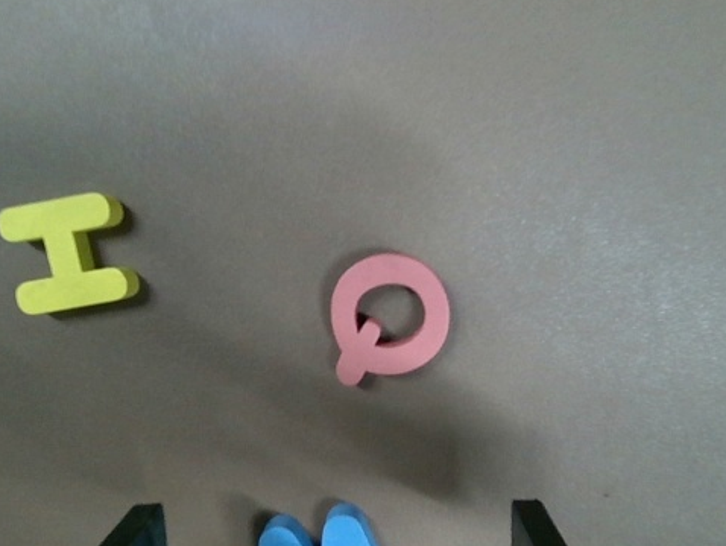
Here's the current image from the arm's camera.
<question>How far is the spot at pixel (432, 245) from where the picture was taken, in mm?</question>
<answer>About 162 millimetres from the camera.</answer>
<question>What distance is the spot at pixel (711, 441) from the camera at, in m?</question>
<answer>Somewhere near 0.162 metres.</answer>
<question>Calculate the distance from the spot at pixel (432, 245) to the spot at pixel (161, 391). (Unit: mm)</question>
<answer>approx 88 millimetres</answer>
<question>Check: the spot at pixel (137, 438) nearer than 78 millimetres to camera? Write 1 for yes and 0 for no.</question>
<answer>0</answer>
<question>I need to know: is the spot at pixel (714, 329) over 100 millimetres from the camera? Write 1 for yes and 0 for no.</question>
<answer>1</answer>
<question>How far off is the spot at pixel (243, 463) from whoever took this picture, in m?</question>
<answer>0.170 metres or so.</answer>
